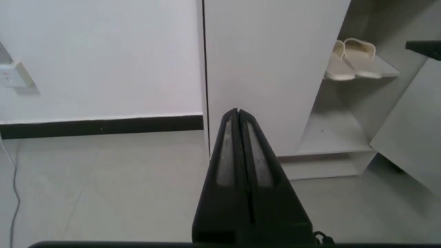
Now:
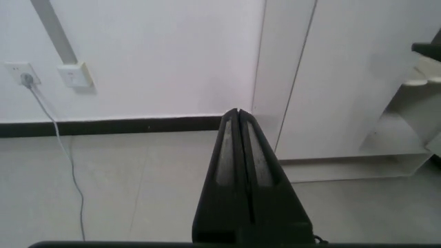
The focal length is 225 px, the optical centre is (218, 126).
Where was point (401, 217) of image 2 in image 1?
[348, 217]
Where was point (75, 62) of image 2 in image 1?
[10, 61]
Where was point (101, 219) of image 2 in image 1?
[35, 223]
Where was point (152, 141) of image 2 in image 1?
[102, 143]
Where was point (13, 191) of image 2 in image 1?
out of view
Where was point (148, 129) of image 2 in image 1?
[98, 131]
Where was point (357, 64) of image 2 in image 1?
[267, 57]
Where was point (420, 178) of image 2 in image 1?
[373, 177]
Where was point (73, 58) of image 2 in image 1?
[7, 58]
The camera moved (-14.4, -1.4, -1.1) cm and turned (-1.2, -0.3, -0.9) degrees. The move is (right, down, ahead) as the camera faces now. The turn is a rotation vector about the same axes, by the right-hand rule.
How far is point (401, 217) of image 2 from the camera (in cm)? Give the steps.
Same point in image 1: (348, 217)
Lens distortion: too large to triangulate
Estimated depth ≈ 54.9 cm
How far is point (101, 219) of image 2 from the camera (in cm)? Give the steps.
Same point in image 1: (35, 223)
Lens distortion: small
Corrected for the turn = (35, 223) rotated by (1.2, 0.3, 0.9) degrees = (37, 214)
Disparity in x = 37 - 101 = -64 px
Pixels from centre = 37 - 218 = -181 px
Depth = (focal length × move right - pixels from centre × move ahead) / disparity = (225 × (-14.4) - (-181) × (-1.1)) / (-64) = (-3240 - 199.1) / (-64) = -3439.1 / (-64) = 53.7 cm
